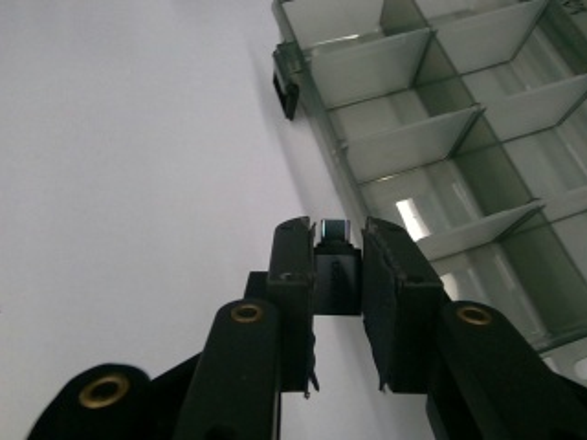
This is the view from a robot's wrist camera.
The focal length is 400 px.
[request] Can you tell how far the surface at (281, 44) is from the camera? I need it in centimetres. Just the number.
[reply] 19.4
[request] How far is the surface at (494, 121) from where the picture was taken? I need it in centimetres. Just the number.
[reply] 18.6
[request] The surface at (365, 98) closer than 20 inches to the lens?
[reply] yes
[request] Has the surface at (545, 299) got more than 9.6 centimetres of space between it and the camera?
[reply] yes
